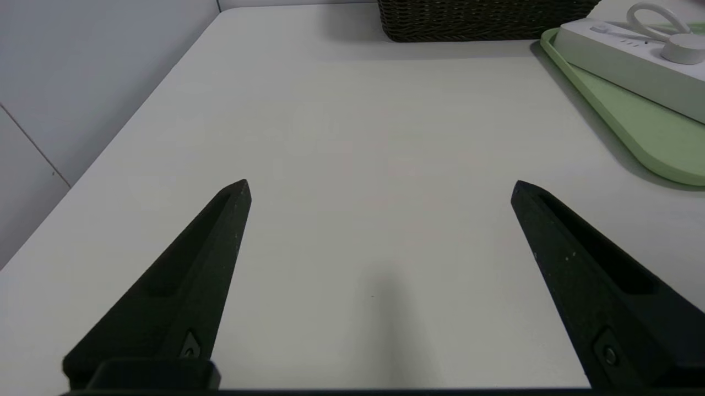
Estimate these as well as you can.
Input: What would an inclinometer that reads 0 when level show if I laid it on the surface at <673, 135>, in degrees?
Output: Around 1°.
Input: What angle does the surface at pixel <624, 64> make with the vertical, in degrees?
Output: Around 0°.
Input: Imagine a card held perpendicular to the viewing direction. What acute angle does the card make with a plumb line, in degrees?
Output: Around 45°.
